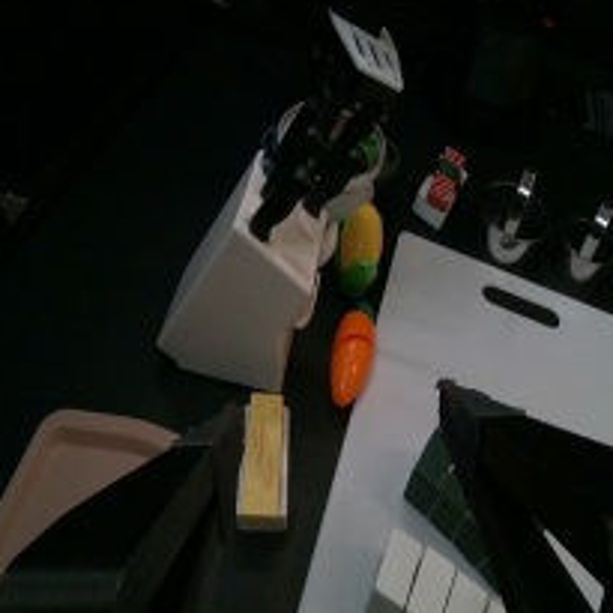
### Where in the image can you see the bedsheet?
The camera can't see the bedsheet from here.

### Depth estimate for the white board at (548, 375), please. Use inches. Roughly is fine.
18 inches.

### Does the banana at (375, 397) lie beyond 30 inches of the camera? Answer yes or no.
I don't see the banana anywhere in the frame.

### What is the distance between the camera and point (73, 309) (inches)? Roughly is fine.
19 inches.

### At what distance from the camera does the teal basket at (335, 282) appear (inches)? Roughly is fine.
I don't see the teal basket anywhere in the frame.

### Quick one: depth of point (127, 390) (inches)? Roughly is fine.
17 inches.

